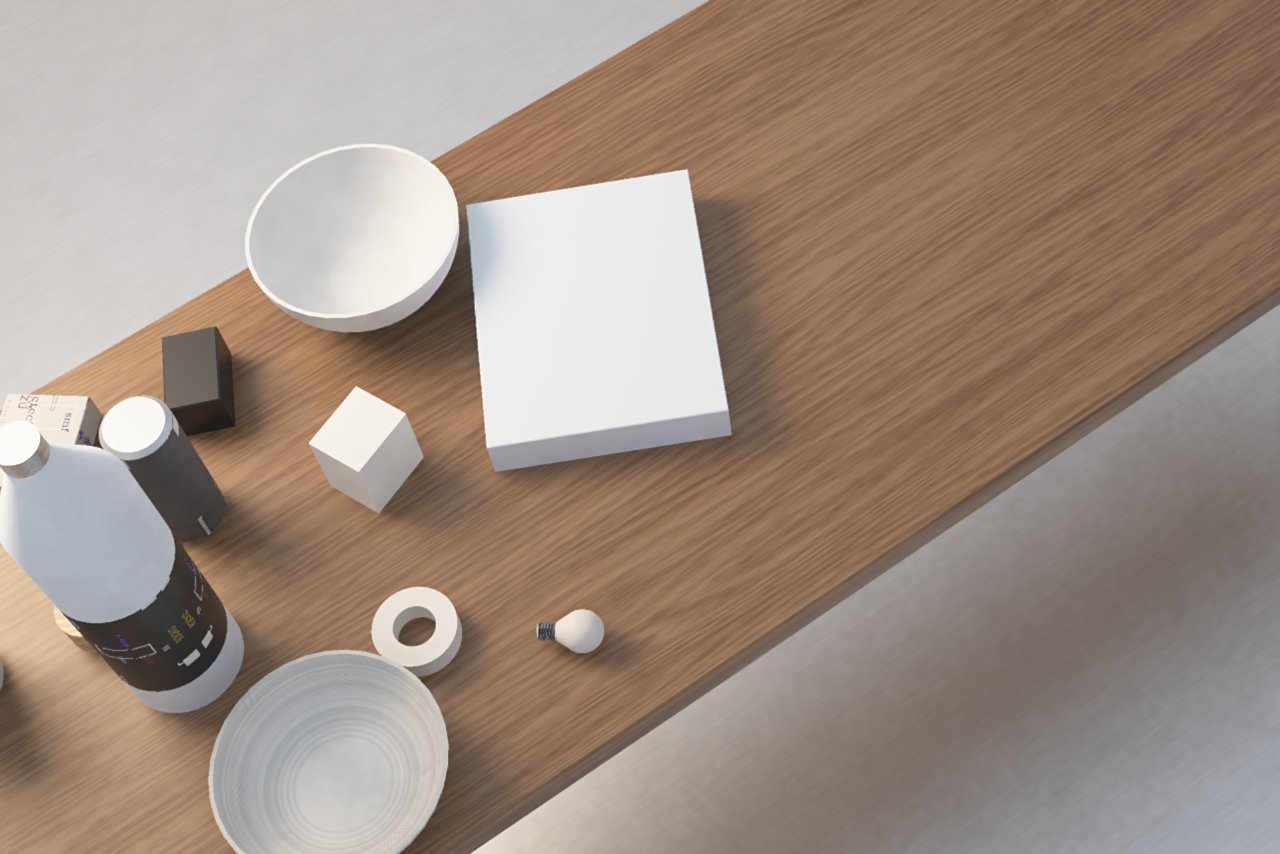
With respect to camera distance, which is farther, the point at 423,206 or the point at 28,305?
the point at 28,305

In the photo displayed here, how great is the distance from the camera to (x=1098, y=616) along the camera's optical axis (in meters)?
1.954

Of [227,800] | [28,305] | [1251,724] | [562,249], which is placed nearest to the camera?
[227,800]

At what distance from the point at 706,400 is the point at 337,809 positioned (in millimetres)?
397

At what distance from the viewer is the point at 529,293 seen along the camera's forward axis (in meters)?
1.408

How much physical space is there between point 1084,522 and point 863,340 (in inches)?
28.29

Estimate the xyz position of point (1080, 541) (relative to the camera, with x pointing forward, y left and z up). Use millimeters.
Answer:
(2002, -491, -128)

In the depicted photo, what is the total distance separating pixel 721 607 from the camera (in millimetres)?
1293

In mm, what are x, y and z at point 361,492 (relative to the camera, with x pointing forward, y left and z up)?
(1346, 209, -49)

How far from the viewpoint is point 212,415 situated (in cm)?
139.8

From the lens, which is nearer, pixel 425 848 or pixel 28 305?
pixel 425 848

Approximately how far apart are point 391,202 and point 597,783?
0.728 meters

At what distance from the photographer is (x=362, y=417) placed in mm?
1332

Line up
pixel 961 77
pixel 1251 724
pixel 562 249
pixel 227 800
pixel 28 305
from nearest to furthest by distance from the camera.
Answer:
pixel 227 800 < pixel 562 249 < pixel 961 77 < pixel 1251 724 < pixel 28 305

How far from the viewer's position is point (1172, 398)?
6.835 ft

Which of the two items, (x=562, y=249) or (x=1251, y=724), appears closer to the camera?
(x=562, y=249)

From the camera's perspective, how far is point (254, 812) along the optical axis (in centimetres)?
123.3

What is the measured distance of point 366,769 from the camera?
125.3 centimetres

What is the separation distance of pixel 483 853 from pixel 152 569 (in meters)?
0.833

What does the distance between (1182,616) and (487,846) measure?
0.786m

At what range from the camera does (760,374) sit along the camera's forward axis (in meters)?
1.391

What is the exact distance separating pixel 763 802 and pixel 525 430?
2.310 feet

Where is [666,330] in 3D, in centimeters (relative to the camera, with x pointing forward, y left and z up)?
(137.6, -2.0, 7.4)
